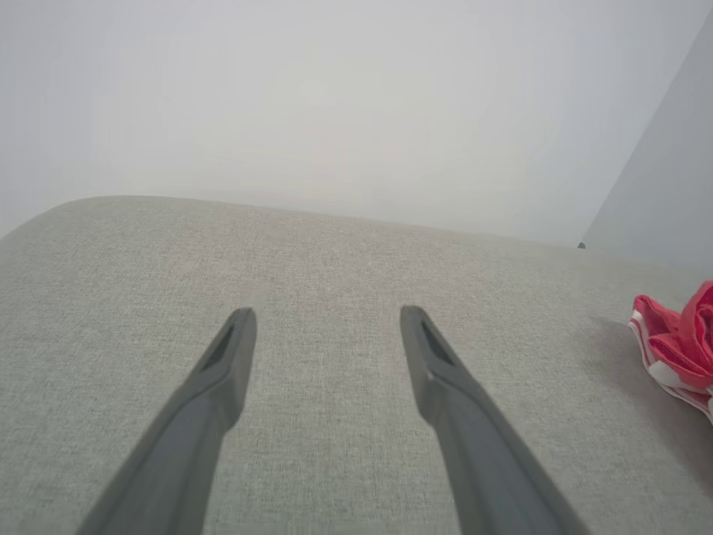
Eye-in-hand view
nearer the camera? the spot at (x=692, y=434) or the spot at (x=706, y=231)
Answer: The spot at (x=692, y=434) is nearer the lens.
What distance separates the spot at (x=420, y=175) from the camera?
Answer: Looks like 27.1 in.
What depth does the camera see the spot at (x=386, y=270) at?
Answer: 13.8 in.
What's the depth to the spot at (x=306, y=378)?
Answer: It's about 9.3 in away.
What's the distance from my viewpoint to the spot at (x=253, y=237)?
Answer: Roughly 14.8 in.
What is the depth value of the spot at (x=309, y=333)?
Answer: The depth is 10.5 in.
